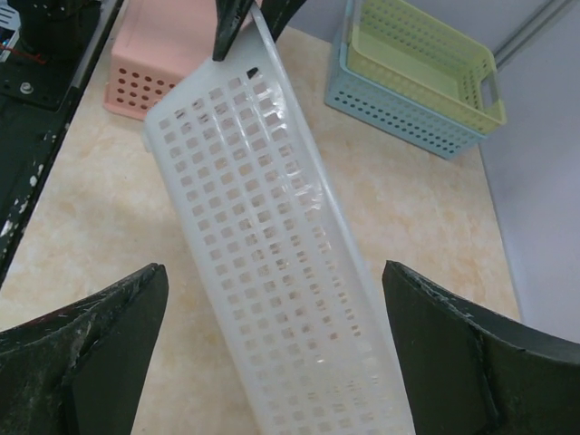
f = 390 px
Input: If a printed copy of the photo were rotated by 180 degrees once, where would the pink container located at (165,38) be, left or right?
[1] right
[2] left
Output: 1
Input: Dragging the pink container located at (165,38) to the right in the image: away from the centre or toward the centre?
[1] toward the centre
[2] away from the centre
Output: 1
